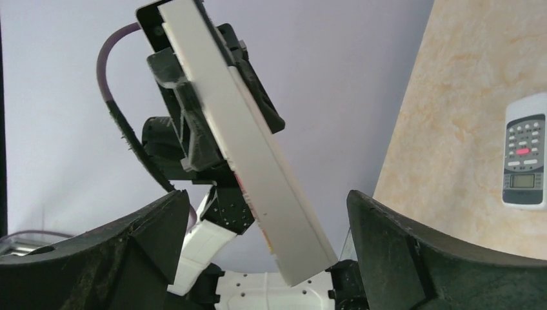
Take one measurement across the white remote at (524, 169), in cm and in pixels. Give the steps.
Physical span ≈ 13.2 cm
Edge pixels: (524, 98), (524, 208)
Apparent span = 208 - 98 = 110 px
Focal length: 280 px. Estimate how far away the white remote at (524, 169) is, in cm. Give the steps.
Depth = focal length · physical span / apparent span = 280 · 13.2 / 110 = 33.6 cm
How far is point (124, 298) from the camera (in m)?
0.083
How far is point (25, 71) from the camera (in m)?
0.638
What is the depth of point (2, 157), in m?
0.689
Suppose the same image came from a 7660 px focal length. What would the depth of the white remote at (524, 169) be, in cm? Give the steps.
Depth = focal length · physical span / apparent span = 7660 · 13.2 / 110 = 919.2 cm
